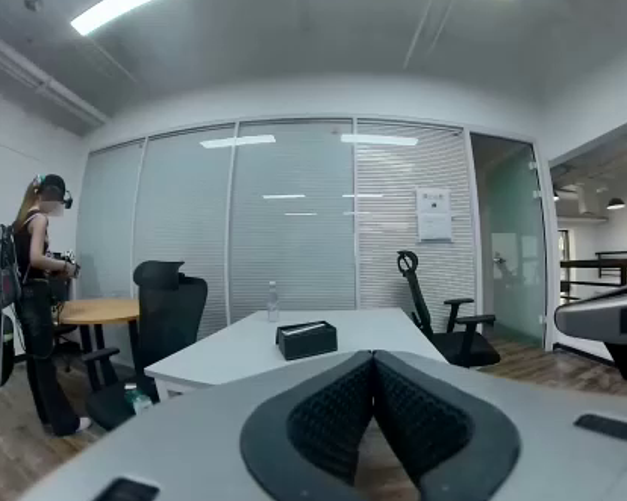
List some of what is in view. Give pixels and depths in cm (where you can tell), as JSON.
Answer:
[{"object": "person", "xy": [38, 298]}, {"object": "holder", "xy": [306, 339], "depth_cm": 80.9}, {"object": "black chair", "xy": [462, 345], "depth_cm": 111.0}, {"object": "table", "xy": [238, 350], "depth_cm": 88.8}]

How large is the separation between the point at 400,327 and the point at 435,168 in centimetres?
149.0

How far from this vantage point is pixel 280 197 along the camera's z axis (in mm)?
1944

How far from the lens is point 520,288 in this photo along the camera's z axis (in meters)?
1.841

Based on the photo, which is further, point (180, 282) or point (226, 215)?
point (226, 215)

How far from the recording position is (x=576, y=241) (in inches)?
71.56

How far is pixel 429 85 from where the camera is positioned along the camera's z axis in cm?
180.2

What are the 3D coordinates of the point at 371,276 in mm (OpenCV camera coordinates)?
(466, 213, 1803)

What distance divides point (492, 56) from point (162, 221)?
407.0 cm

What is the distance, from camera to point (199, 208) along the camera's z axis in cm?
205.0

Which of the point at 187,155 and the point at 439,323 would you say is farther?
the point at 187,155

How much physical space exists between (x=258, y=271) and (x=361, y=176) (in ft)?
3.872

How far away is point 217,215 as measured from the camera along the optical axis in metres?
2.017

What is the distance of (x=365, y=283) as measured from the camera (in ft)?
5.927

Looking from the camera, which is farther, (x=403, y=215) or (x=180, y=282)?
(x=403, y=215)

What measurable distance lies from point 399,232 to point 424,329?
82.4cm

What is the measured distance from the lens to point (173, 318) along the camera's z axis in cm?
119.8

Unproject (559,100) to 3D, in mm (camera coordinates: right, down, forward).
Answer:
(2570, -1693, 1277)
